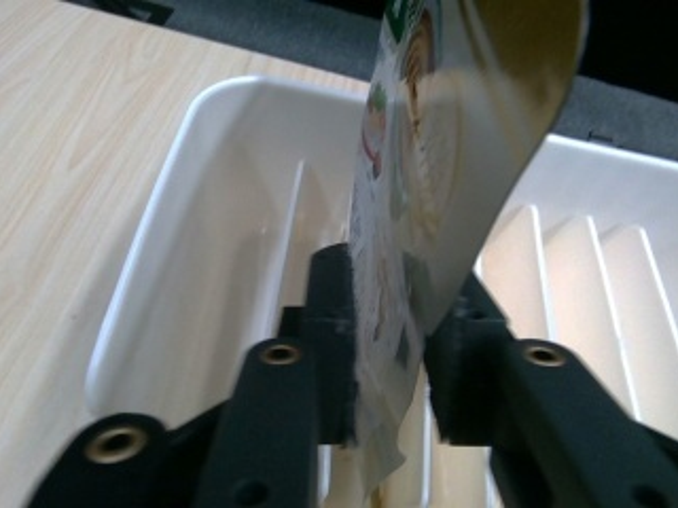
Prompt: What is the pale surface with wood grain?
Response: A tabletop

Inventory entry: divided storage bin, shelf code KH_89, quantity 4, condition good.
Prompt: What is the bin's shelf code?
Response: KH_89

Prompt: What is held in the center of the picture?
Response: A printed packet

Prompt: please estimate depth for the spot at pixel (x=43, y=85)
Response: 271 mm

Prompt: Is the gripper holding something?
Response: Yes, the gripper is holding something.

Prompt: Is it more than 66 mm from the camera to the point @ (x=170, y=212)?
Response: Yep

